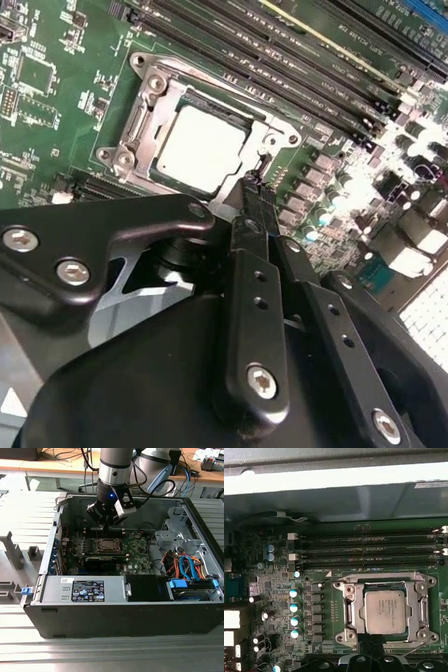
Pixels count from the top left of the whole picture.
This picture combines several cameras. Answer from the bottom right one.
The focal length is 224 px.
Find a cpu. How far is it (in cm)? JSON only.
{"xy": [385, 612], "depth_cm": 21.6}
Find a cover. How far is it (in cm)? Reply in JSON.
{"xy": [355, 615], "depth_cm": 21.9}
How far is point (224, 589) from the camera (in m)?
0.224
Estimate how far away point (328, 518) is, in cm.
21.2
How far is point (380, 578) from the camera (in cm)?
22.4
